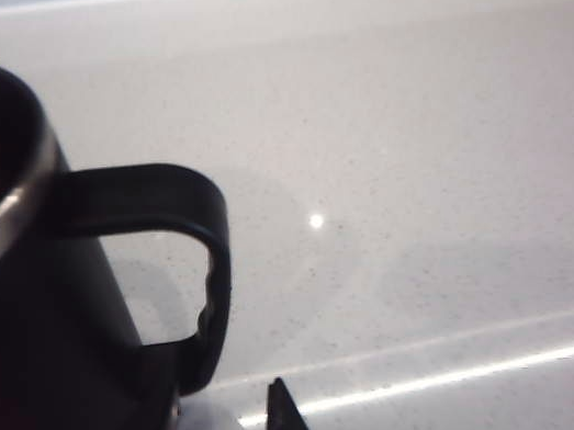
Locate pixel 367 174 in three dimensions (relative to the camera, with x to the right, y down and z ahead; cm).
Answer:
(4.0, -2.0, 24.9)

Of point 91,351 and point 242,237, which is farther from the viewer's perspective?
point 242,237

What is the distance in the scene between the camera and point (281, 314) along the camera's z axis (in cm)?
19.3

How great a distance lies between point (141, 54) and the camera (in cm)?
33.1

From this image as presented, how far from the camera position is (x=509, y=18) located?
367 mm

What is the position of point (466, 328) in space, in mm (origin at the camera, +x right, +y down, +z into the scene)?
(67, 42, 190)

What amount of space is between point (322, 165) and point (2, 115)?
165mm

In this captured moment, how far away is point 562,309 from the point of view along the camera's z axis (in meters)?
0.196

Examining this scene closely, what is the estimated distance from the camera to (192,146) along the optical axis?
0.866 ft

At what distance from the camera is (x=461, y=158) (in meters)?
0.258

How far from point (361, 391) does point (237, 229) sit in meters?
0.087

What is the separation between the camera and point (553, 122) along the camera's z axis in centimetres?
27.9

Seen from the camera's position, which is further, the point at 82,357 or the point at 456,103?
the point at 456,103

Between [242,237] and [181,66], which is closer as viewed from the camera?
[242,237]

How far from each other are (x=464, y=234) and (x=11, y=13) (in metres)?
0.363

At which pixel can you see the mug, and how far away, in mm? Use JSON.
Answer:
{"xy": [13, 305], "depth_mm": 87}

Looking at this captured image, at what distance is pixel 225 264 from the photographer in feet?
0.360

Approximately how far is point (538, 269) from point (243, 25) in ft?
0.843
